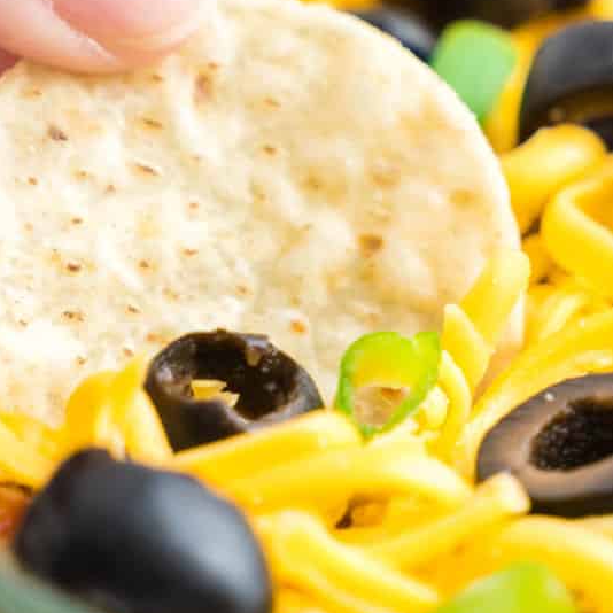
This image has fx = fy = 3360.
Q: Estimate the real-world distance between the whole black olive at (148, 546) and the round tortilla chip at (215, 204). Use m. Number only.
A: 0.061
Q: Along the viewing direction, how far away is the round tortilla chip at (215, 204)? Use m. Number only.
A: 0.314
